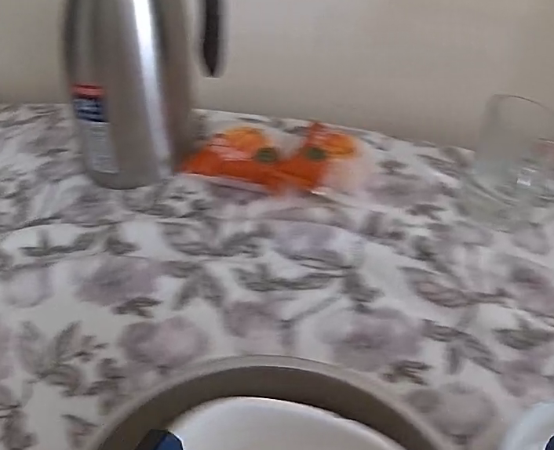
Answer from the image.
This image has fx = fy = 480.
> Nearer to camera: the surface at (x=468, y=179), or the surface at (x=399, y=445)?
The surface at (x=399, y=445)
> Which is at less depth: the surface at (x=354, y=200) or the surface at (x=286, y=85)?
The surface at (x=354, y=200)
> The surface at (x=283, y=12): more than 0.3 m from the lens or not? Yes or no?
Yes
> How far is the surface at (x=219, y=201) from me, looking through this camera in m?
0.461 m
